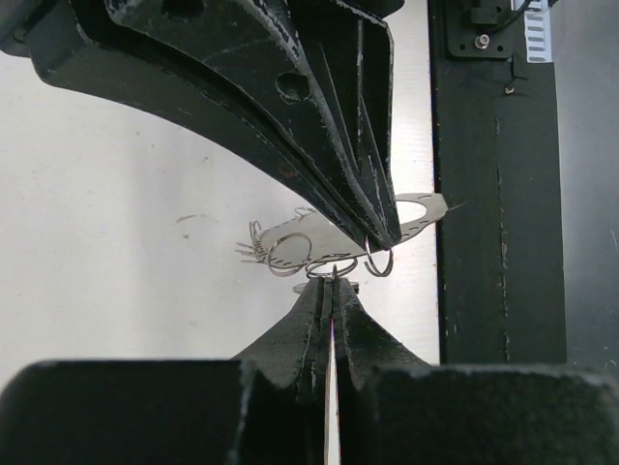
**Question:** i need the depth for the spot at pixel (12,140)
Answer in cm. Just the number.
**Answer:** 37.9

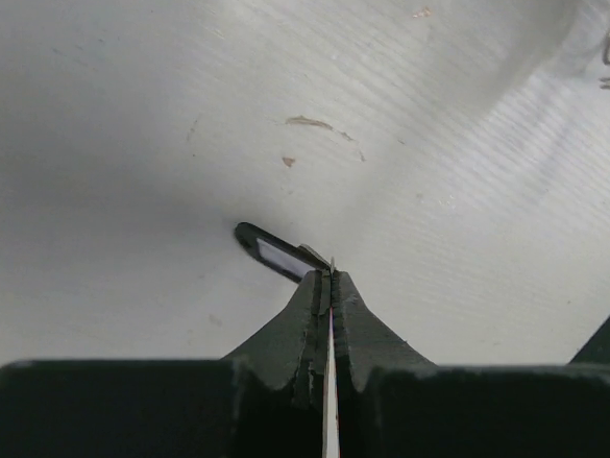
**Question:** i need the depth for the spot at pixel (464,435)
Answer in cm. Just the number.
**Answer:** 3.0

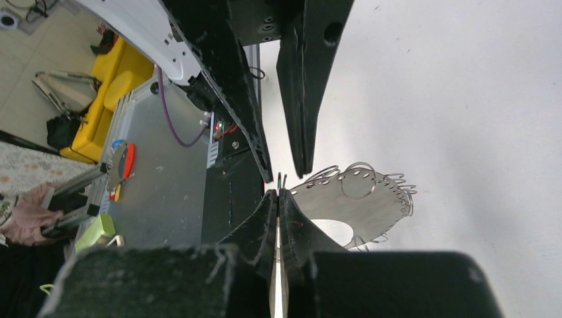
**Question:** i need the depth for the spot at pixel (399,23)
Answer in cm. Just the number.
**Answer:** 46.8

